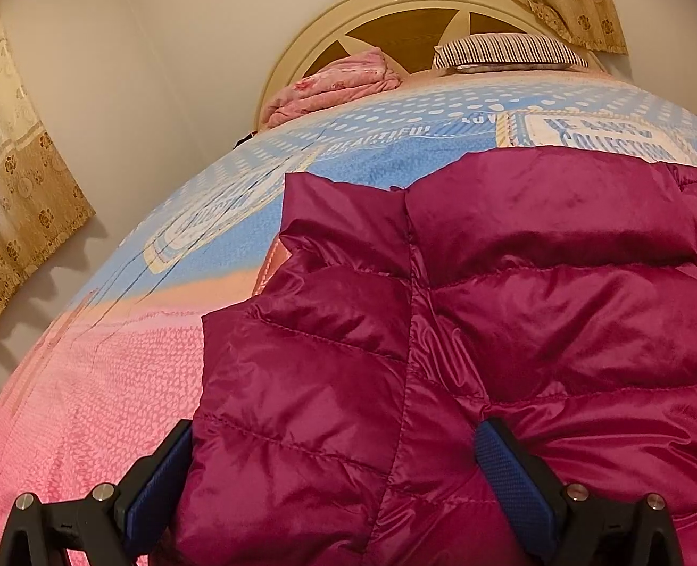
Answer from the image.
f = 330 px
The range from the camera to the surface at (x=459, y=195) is 12.5 cm.
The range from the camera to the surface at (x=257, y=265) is 26.8 cm.
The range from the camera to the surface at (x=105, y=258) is 126.8 cm.
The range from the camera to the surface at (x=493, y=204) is 11.4 cm.
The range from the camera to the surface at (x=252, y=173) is 57.6 cm.
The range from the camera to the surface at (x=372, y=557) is 6.5 cm.
